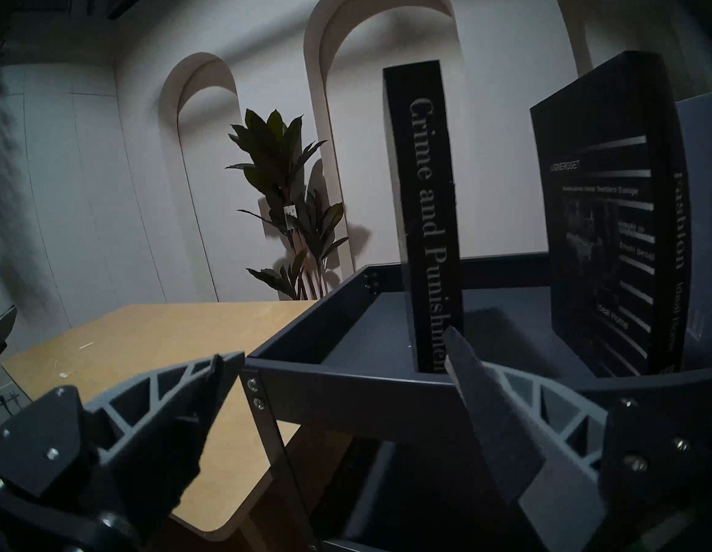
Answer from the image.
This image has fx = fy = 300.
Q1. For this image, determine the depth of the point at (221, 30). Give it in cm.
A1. 157.7 centimetres

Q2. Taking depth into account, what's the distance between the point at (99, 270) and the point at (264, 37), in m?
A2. 1.937 metres

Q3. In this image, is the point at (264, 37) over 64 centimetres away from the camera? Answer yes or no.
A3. yes

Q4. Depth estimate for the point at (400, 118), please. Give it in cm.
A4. 19.9 centimetres

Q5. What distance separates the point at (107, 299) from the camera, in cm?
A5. 194.0 centimetres

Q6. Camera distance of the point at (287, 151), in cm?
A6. 147.3 centimetres

